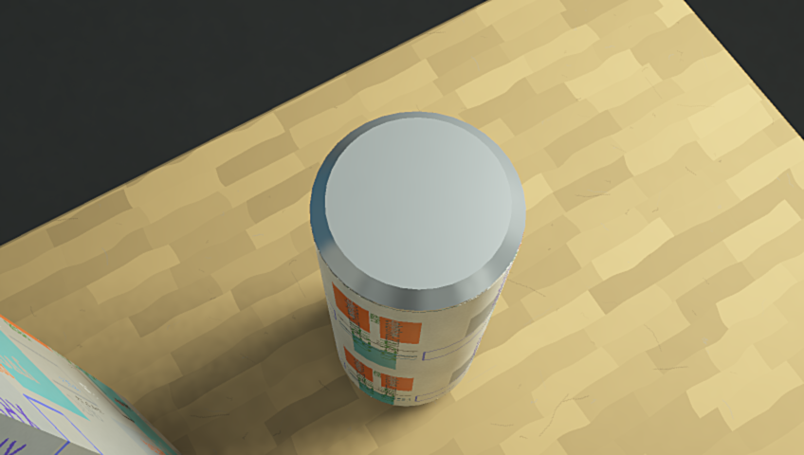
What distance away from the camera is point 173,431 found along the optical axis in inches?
12.58

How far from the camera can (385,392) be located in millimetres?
302

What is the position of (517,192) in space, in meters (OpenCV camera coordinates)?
(0.028, -0.008, 0.213)

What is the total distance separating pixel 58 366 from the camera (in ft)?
0.740

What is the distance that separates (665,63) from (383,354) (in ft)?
0.686

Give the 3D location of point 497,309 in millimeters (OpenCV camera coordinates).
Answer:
(37, 32, 339)

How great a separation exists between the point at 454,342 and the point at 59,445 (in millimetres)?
124

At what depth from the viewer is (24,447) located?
0.423 feet

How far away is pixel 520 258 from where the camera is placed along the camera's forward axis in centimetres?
34.7

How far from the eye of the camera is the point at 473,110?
1.218 ft

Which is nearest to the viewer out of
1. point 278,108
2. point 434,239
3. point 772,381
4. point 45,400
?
point 45,400

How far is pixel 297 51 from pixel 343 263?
1.035 m

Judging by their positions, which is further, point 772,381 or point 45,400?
point 772,381

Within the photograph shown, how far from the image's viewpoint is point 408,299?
0.202 meters

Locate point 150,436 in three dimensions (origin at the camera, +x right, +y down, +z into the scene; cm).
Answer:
(-7.8, 6.5, 27.1)

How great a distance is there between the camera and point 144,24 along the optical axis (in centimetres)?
121.2

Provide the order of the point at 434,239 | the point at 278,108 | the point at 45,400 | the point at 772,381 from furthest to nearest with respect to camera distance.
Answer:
the point at 278,108
the point at 772,381
the point at 434,239
the point at 45,400

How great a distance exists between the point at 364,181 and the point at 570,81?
193 millimetres

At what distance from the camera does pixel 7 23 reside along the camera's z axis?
120.8cm

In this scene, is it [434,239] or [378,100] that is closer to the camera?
[434,239]

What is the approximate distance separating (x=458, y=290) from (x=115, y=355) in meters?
0.179

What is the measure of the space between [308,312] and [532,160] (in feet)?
0.367

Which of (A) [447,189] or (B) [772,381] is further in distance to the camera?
(B) [772,381]
